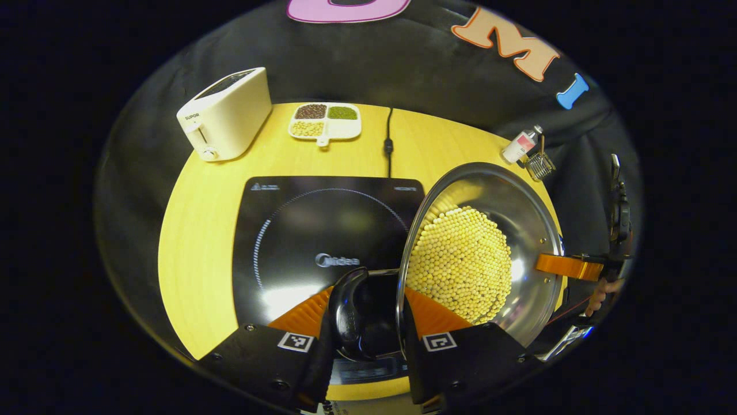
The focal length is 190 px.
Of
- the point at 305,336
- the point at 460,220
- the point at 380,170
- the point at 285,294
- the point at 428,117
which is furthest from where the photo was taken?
the point at 428,117

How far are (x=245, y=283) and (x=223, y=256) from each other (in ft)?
0.172

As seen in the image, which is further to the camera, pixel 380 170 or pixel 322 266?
pixel 380 170

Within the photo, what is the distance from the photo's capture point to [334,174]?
0.216 metres

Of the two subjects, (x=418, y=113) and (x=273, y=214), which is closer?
(x=273, y=214)

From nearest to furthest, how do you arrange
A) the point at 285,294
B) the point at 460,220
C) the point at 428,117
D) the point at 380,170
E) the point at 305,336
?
the point at 305,336
the point at 285,294
the point at 460,220
the point at 380,170
the point at 428,117

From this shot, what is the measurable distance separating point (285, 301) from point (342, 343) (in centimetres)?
6.8

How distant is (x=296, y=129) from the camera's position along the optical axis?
22.6 cm

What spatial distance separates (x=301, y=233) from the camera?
154 mm

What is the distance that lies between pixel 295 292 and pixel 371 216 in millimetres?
104

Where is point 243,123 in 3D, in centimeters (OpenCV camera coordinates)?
(-15.9, -12.4, 17.0)

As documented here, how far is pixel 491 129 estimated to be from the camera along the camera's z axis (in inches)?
15.34

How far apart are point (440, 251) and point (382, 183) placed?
9.7 centimetres

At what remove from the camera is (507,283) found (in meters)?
0.159

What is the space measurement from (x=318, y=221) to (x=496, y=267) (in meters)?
0.202

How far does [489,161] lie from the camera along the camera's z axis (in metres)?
0.312

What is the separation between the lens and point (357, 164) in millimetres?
231

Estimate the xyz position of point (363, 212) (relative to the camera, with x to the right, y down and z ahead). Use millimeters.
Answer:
(-5, 3, 173)

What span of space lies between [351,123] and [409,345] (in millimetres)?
296

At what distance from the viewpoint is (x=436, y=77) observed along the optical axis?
0.259 metres

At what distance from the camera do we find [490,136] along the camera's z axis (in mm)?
373

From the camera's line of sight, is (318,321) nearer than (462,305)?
Yes

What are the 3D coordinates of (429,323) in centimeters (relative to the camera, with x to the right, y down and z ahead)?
(3.3, 6.9, 7.7)
